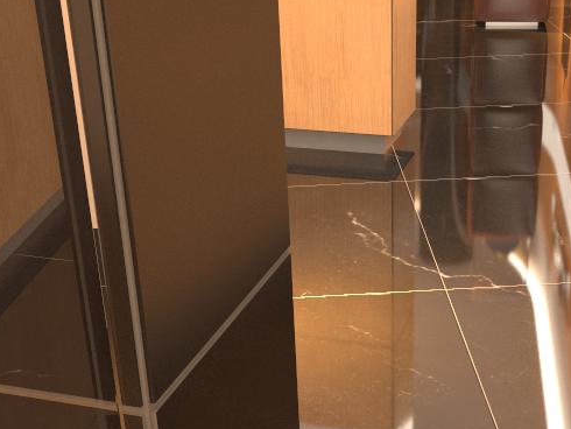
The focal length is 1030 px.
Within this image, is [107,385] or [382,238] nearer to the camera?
[107,385]

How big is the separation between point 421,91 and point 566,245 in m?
2.04

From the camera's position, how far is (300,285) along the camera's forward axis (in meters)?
3.36

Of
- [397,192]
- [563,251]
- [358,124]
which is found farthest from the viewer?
[358,124]

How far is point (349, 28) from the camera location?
4312mm

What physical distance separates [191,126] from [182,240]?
112 mm

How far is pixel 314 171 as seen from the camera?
4350 millimetres

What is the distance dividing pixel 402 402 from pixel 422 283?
2.35 feet

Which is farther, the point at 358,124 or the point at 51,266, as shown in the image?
the point at 358,124

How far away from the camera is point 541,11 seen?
6661 millimetres

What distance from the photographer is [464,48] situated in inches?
246

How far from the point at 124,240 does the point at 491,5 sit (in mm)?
6108

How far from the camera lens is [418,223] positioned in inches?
149

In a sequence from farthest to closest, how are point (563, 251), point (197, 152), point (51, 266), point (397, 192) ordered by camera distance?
point (397, 192), point (563, 251), point (197, 152), point (51, 266)

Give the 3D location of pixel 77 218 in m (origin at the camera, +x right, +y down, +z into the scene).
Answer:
(-0.17, 0.00, 0.88)

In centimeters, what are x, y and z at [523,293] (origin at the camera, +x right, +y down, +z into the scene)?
(75, 25, 323)

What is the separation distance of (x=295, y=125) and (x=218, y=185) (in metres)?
3.48

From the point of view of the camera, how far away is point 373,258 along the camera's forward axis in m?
3.52

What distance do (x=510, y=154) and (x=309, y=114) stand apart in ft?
2.92

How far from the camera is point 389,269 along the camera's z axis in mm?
3432

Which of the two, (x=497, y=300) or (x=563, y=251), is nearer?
(x=497, y=300)

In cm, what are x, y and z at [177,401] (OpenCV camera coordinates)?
(-11, 19, 105)

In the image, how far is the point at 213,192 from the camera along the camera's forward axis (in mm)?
1090
